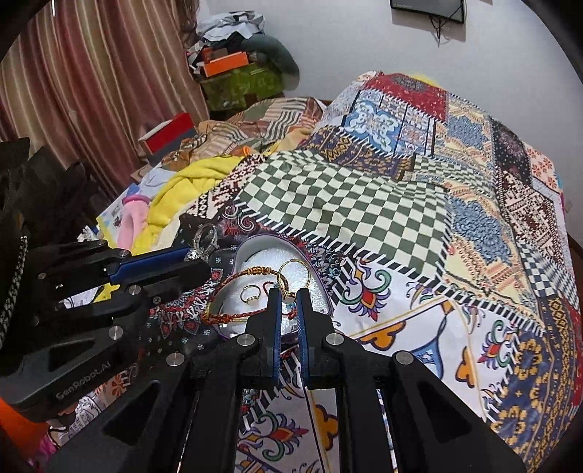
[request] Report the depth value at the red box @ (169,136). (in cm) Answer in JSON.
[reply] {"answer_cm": 92.4}
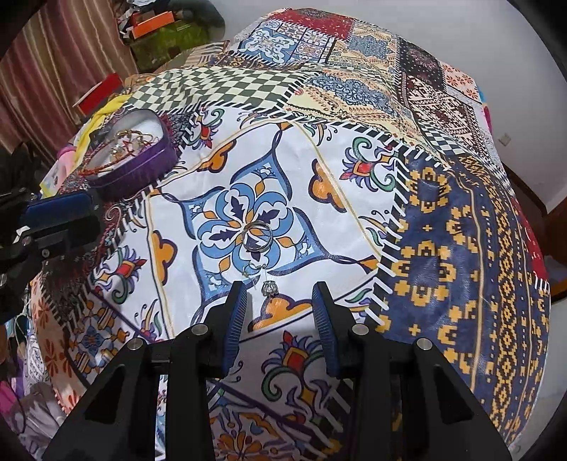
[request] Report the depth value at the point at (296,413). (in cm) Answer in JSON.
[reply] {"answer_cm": 7.8}
